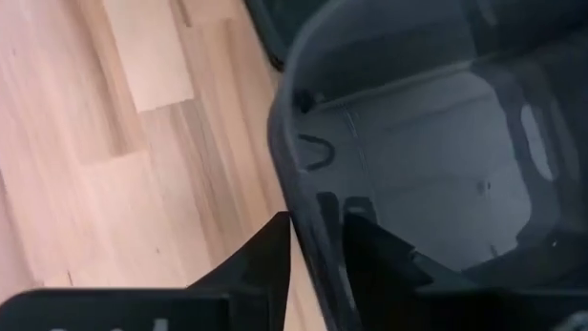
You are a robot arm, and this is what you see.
[request] Quick one: depth of point (407, 81)? Give it in centimetres. Answer in JSON.
[reply] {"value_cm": 21.6}
[request] Quick one: depth of point (52, 134)? Give it in centimetres. Answer in JSON.
[reply] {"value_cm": 20.5}
[request] Quick one: depth of point (14, 39)? Give it in centimetres. Answer in JSON.
[reply] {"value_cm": 20.5}
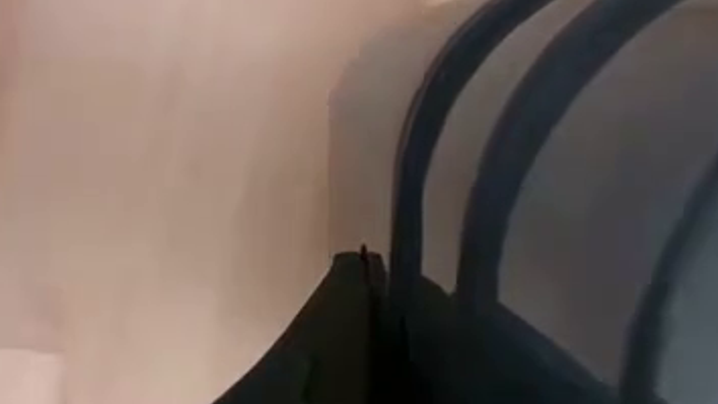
[request] Quick one: depth of point (558, 392)? Give it in centimetres. Answer in JSON.
[reply] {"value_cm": 6.5}
[request] Quick one: depth of point (193, 309)? Give it in centimetres. Answer in JSON.
[reply] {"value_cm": 21.6}
[request] Quick one: depth of point (106, 96)? Give it in centimetres. Answer in JSON.
[reply] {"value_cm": 19.6}
